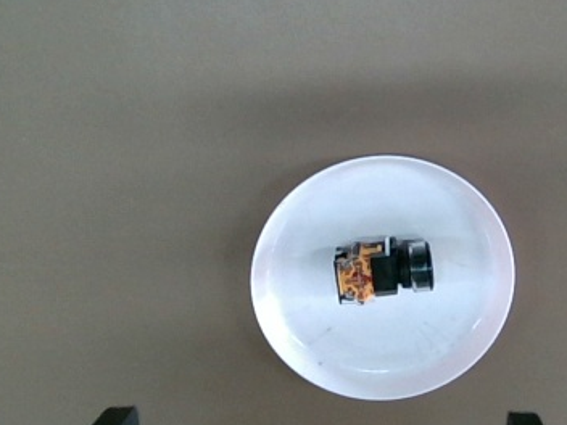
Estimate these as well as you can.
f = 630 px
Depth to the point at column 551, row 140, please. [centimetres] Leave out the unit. 40.9
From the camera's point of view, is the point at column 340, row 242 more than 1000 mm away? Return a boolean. False
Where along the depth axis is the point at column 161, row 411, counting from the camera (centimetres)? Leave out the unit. 49.6
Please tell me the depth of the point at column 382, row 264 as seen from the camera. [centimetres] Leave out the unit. 41.3
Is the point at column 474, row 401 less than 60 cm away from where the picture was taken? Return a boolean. True
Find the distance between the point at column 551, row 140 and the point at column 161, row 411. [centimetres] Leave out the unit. 35.3
